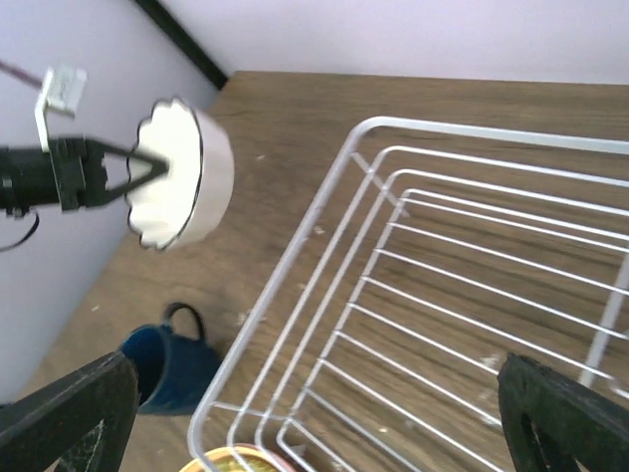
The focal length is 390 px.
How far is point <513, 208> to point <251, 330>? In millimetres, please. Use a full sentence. Point <251, 330> lies at a distance from point <513, 208> of about 261 mm.
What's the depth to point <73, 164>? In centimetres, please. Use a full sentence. Point <73, 164> appears at a camera distance of 33.7 cm.
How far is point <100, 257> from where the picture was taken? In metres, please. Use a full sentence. Relative to the camera, point <100, 257> sits at a depth of 0.733 m.
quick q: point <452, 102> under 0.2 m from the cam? no
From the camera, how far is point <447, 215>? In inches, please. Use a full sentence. The camera sees point <447, 215> at a depth of 15.4 in.
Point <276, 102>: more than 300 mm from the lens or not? yes
